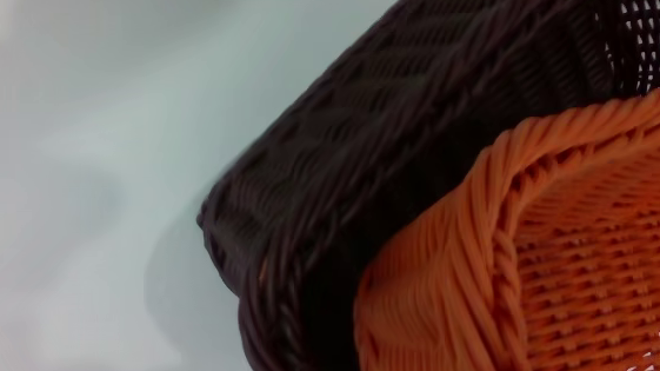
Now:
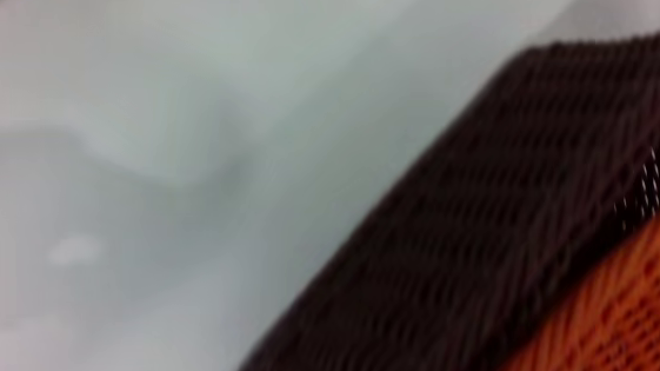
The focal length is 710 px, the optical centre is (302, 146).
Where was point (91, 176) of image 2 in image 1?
out of view
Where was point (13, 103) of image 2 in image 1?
out of view
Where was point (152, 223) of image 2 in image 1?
out of view
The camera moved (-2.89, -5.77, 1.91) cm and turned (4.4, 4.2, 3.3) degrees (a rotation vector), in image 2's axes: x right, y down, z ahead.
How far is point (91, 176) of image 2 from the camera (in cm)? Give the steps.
Match in image 1: out of view, so can't triangulate
Estimated depth ≈ 22.4 cm
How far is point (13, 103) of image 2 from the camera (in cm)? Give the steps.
Match in image 1: out of view, so can't triangulate
Estimated depth ≈ 20.8 cm
